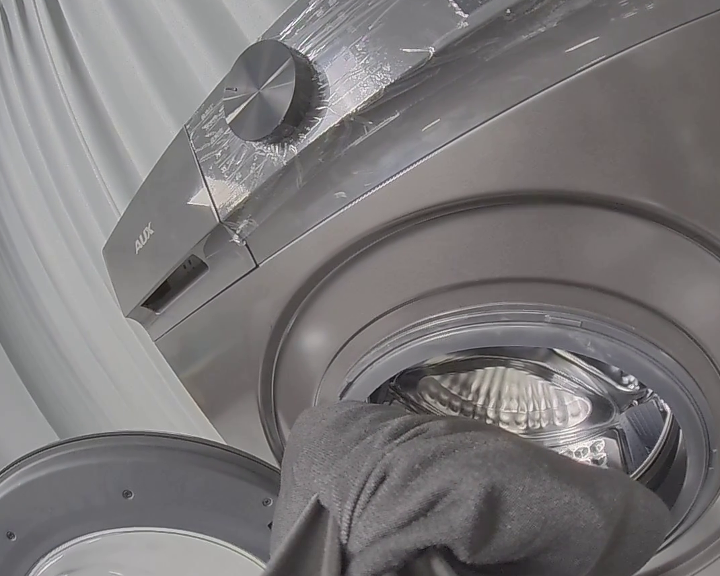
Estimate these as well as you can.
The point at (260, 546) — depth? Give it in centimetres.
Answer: 28.4
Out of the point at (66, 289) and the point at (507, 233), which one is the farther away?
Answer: point at (66, 289)
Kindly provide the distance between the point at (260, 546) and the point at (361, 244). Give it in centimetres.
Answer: 30.5
